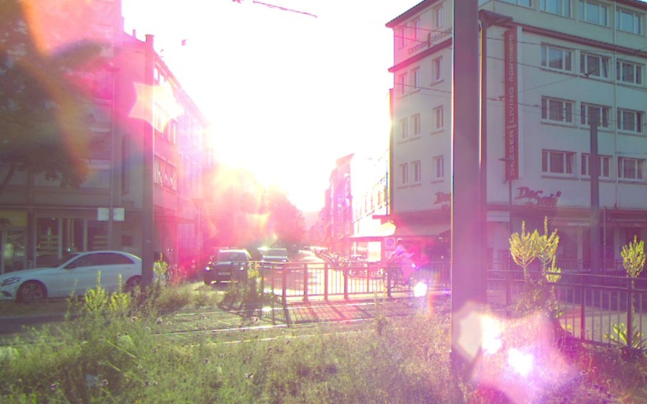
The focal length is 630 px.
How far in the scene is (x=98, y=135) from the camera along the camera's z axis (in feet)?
89.3

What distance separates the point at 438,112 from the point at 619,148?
1102cm

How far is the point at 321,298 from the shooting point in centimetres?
1576

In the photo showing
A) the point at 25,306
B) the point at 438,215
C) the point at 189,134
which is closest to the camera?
the point at 25,306

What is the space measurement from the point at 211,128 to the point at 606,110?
4060cm

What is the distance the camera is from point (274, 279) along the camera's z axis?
1694 cm

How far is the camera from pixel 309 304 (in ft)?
45.8

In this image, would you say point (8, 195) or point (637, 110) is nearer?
point (8, 195)

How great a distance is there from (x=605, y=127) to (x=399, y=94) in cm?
1288

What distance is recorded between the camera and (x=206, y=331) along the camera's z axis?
8621 millimetres

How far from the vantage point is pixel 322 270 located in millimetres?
17116

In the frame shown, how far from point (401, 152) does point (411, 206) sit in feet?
17.7

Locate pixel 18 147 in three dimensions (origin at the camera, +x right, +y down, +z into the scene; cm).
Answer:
(-1055, -178, 2319)

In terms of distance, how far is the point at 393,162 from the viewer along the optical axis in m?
41.2

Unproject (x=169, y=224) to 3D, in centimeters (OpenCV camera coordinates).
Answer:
(-1036, 147, 4402)

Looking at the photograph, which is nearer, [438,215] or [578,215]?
[578,215]

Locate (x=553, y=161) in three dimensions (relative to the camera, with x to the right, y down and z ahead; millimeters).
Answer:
(12957, -2213, 34478)

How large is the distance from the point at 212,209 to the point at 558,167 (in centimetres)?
3933

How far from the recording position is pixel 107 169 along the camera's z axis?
31.6m

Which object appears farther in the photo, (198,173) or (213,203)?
(213,203)

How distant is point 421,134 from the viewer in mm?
38180

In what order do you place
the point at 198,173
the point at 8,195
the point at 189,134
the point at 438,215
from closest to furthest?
the point at 8,195
the point at 438,215
the point at 189,134
the point at 198,173

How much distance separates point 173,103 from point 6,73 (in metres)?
20.2
